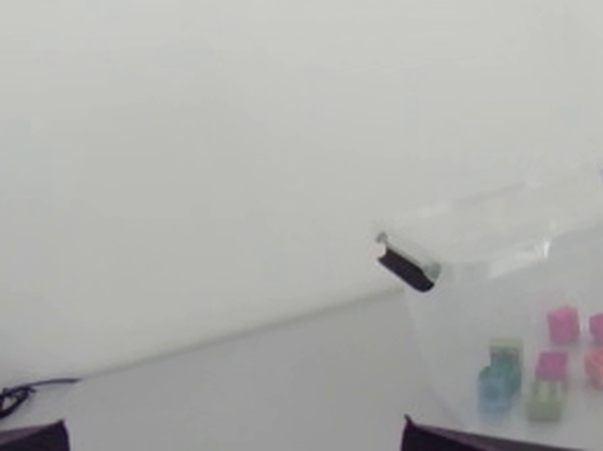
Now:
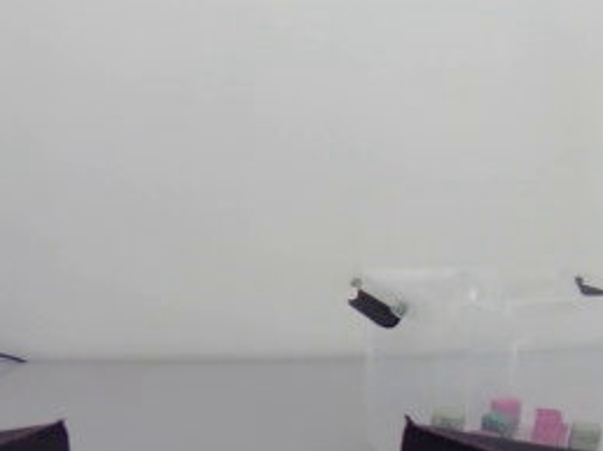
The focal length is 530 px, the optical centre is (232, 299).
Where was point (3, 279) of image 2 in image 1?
[32, 308]
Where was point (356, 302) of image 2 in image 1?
[386, 261]
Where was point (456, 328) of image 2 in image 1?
[496, 279]
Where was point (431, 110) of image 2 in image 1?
[411, 22]
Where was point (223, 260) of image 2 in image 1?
[242, 230]
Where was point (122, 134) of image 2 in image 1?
[105, 133]
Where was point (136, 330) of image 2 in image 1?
[176, 321]
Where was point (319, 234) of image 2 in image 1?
[331, 178]
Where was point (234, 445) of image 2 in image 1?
[301, 424]
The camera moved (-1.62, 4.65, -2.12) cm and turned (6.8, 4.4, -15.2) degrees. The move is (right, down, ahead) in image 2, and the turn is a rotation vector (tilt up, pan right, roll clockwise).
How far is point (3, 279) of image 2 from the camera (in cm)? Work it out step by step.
Match in image 1: (32, 308)
Lens distortion: too large to triangulate
Depth by eye ≈ 78.1 cm
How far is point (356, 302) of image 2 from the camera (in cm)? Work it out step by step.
Match in image 1: (386, 261)
Lens distortion: small
Corrected for the turn = (386, 261) rotated by (-6.8, -4.4, 15.2) degrees = (340, 359)
Shift in y = 359 - 302 = 57 px
Pixels from centre = 359 - 299 = 60 px
Depth = (focal length · move down - pixels from centre · move ahead) / shift = (530 · 4.65 - 60 · (-2.12)) / 57 = (2464.5 - (-127.2)) / 57 = 2591.7 / 57 = 45.5 cm
